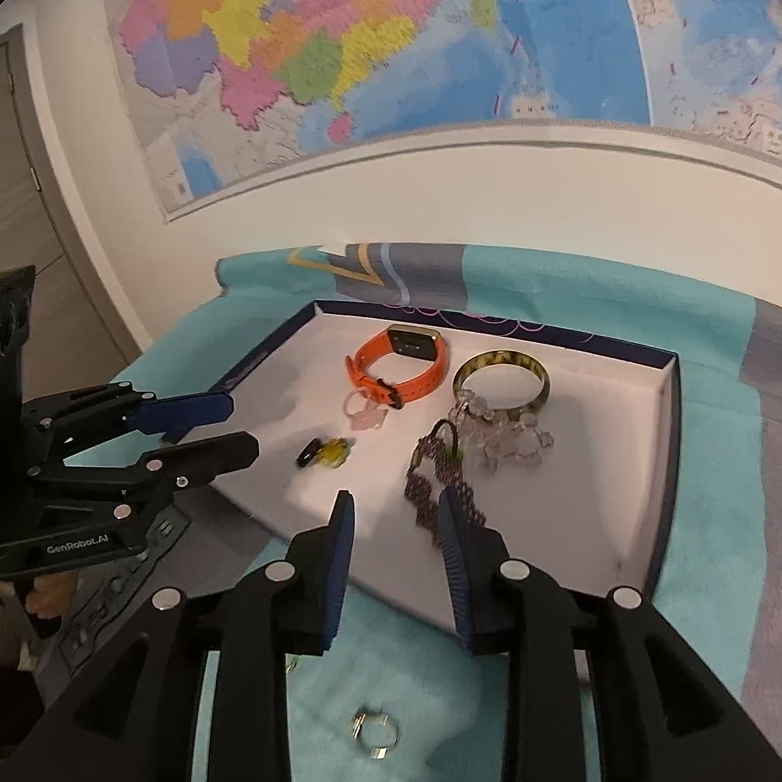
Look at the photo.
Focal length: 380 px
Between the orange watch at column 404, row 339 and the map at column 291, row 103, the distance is 11.7 in.
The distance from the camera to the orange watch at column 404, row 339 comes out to 10.6 in.
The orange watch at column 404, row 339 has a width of 2.5 in.
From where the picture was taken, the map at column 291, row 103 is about 11.4 in away.
